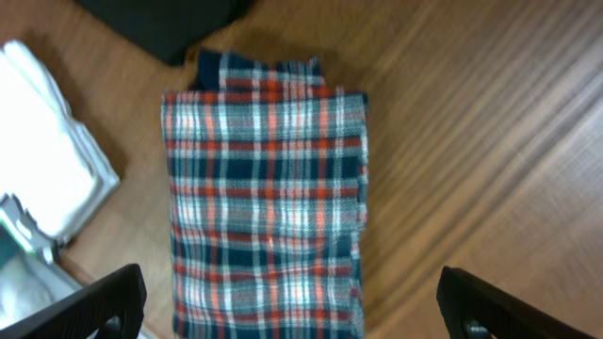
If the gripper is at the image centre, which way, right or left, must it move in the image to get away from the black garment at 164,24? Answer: Right
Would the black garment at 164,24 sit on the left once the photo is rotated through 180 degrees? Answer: No
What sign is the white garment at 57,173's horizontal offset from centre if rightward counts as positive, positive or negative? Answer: Negative
